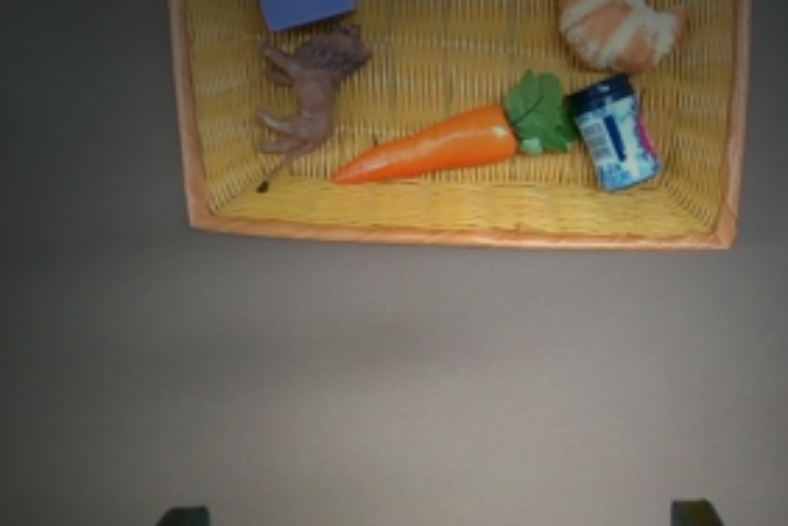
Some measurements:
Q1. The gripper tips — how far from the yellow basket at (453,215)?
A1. about 420 mm

